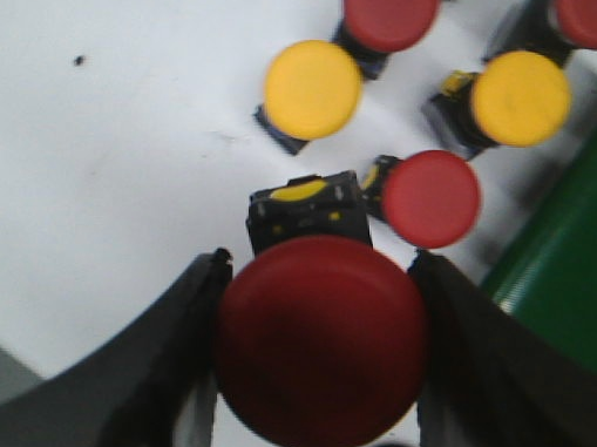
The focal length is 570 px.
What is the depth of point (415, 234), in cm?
21.9
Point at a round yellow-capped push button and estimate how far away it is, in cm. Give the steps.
Position in the image: (312, 85)
Edge pixels: (296, 137), (327, 43)
Apparent size = sqrt((327 - 296)**2 + (137 - 43)**2) = 99 px
True size ~ 3.8 cm
Depth = focal length * true size / apparent size = 570 * 3.8 / 99 = 21.9 cm
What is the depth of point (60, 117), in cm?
28.1
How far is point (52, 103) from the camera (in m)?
0.28
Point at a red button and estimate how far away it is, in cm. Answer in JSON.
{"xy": [393, 2], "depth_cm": 22.2}
